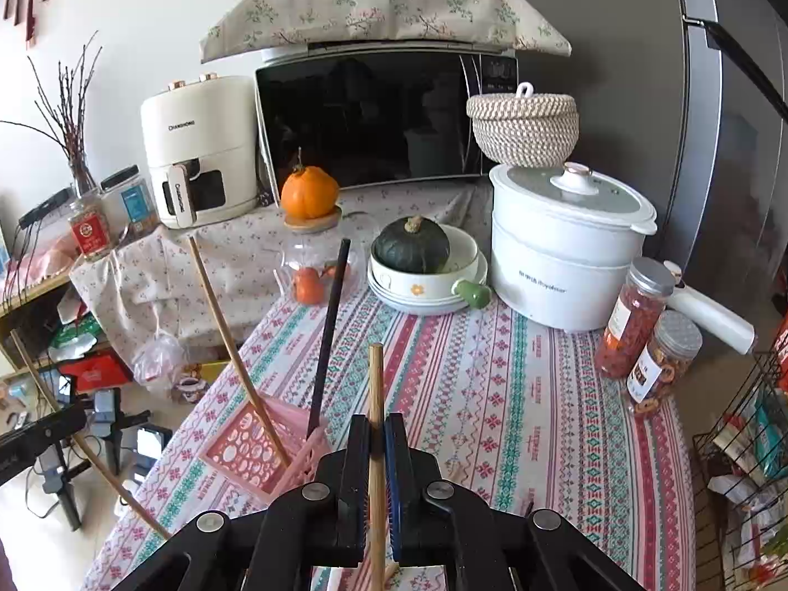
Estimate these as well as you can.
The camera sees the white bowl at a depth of 409 millimetres.
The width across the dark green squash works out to 98 millimetres.
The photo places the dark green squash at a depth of 426 millimetres.
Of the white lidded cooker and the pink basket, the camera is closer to the pink basket.
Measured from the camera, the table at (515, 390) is 363 millimetres away.
